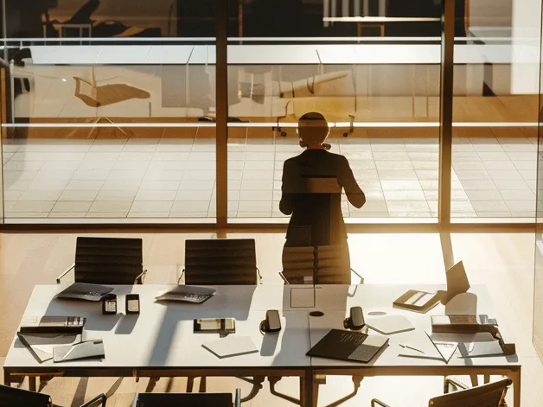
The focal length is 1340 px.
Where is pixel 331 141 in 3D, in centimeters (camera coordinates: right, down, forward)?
(49, -50, 1091)

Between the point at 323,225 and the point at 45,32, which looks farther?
the point at 45,32

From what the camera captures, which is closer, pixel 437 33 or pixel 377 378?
pixel 377 378

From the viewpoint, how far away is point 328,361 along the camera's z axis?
6.39 metres

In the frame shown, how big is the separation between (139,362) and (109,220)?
482cm

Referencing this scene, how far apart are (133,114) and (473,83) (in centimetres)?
275

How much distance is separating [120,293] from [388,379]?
62.7 inches

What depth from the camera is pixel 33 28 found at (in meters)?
10.7

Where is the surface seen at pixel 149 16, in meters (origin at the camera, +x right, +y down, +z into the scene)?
(-0.97, -1.47, 10.62)

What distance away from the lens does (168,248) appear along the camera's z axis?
10536mm

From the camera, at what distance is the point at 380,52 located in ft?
35.0

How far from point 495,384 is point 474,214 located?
5335 mm

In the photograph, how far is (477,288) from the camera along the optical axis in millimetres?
7543

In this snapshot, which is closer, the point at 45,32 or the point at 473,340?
the point at 473,340

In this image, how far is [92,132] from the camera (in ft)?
35.9

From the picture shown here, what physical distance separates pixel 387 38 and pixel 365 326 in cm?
427

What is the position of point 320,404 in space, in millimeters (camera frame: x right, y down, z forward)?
(267, 1102, 7331)

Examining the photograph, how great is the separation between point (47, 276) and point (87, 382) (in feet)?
7.02

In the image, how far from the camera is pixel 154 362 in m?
6.38

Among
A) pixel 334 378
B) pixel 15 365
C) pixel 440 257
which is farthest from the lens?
pixel 440 257

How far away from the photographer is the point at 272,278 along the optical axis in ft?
31.3

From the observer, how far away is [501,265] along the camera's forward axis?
999 cm

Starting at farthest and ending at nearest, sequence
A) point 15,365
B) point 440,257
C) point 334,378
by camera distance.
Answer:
point 440,257, point 334,378, point 15,365
